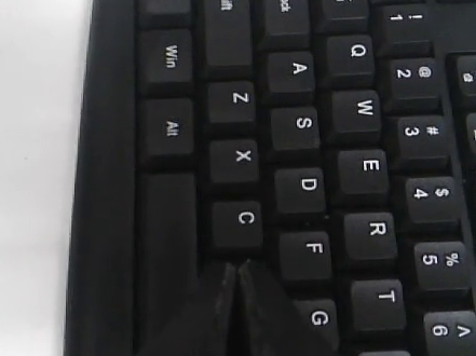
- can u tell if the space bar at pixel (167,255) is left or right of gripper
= left
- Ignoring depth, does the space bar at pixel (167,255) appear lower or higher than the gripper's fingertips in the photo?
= higher
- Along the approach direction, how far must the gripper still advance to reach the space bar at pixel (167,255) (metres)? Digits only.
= 0.034
